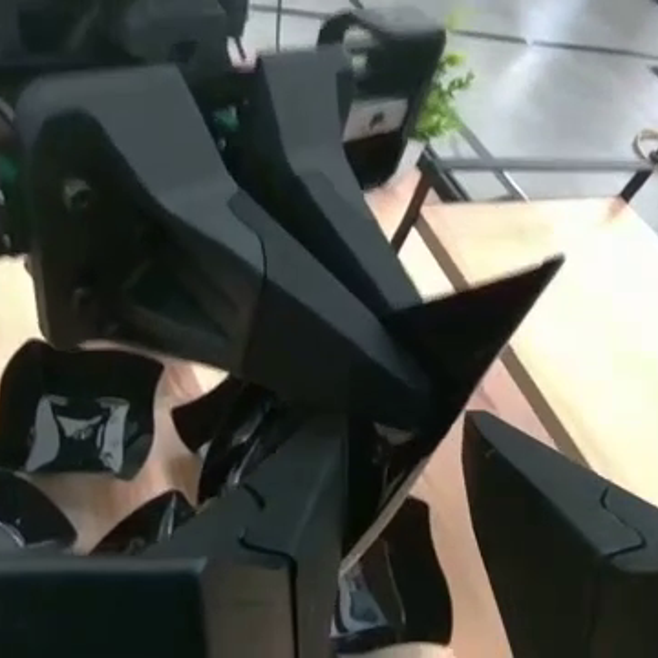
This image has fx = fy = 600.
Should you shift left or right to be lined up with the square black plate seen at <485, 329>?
right
